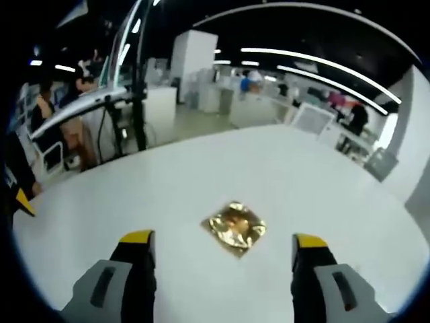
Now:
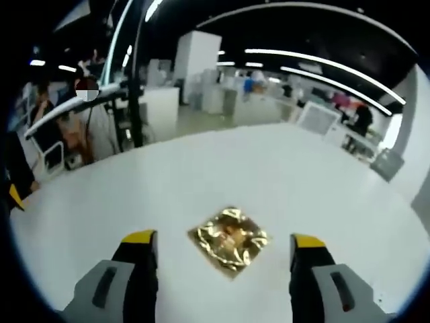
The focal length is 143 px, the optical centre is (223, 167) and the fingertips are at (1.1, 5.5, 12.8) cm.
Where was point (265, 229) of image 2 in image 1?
[264, 219]
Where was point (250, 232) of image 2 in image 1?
[251, 221]
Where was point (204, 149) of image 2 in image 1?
[207, 150]
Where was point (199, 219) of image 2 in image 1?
[210, 212]
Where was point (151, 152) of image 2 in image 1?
[157, 154]
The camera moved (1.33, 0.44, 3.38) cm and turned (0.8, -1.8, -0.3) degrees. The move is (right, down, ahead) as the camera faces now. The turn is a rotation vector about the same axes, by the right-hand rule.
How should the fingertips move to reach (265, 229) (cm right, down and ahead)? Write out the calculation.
Same point in image 1: (264, 219)
Lens distortion: small
Without the rotation = (264, 219) rotated by (-0.8, 1.8, 0.3) degrees = (269, 222)
Parallax in y = 222 - 229 = -7 px, too small to triangulate
Depth by eye ≈ 14.3 cm
Right of the camera ≈ 4.7 cm
Down from the camera ≈ 6.9 cm
Offset = (right, down, depth) - fingertips = (4.7, 6.9, 14.3) - (1.1, 5.5, 12.8) = (3.6, 1.4, 1.5) cm
Between the fingers? no
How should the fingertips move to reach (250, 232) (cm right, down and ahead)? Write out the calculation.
Same point in image 1: (251, 221)
Lens distortion: small
Without the rotation = (251, 221) rotated by (-0.8, 1.8, 0.3) degrees = (256, 224)
Parallax in y = 224 - 232 = -8 px, too small to triangulate
Depth by eye ≈ 13.7 cm
Right of the camera ≈ 2.8 cm
Down from the camera ≈ 6.8 cm
Offset = (right, down, depth) - fingertips = (2.8, 6.8, 13.7) - (1.1, 5.5, 12.8) = (1.7, 1.3, 0.9) cm
Between the fingers? maybe
